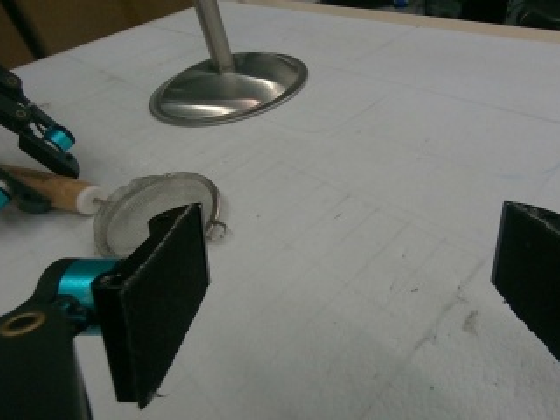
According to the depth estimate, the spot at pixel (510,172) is 8 inches from the camera.
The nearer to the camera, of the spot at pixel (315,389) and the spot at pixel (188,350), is the spot at pixel (315,389).
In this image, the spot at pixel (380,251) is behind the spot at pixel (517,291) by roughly 4 inches.
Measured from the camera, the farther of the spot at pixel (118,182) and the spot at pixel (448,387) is the spot at pixel (118,182).
